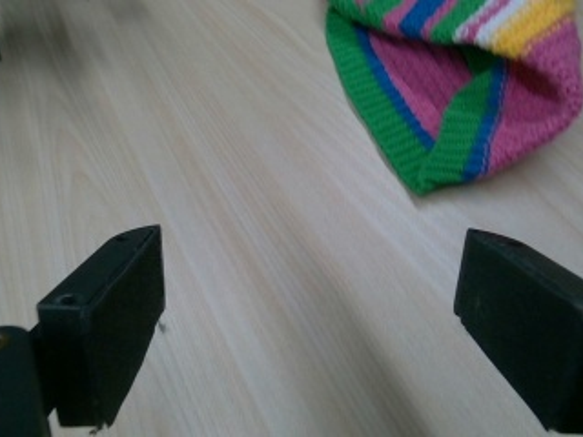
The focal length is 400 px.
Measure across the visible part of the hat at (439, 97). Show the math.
Physical span ≈ 9.8 cm
Edge pixels: (350, 97), (582, 97)
Span in the image = 582 - 350 = 232 px
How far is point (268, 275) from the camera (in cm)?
17.6
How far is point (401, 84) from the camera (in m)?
0.204
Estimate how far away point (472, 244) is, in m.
0.088
